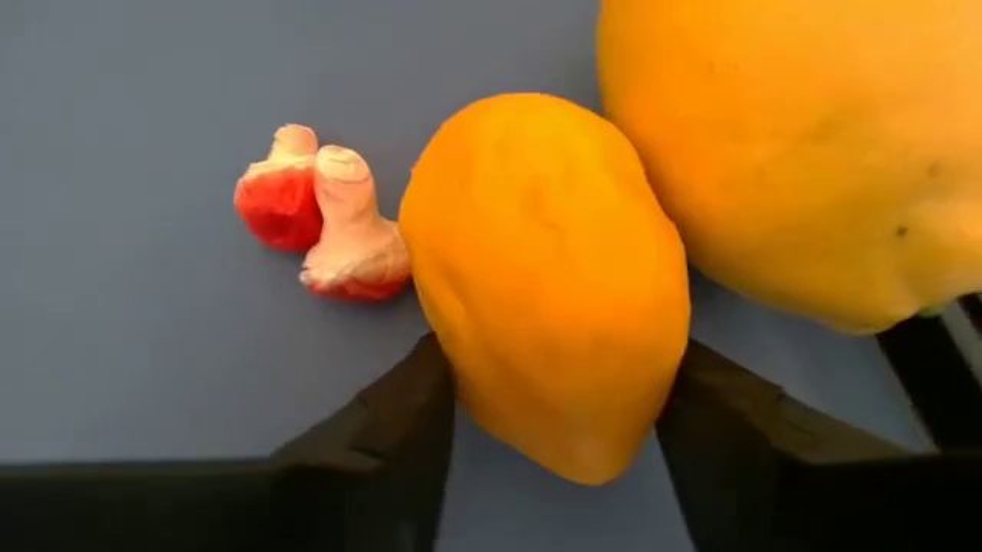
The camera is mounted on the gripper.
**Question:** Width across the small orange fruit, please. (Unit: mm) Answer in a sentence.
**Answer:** The width across the small orange fruit works out to 48 mm.

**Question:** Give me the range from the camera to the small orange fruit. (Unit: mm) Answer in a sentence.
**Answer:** The small orange fruit has a depth from the camera of 80 mm.

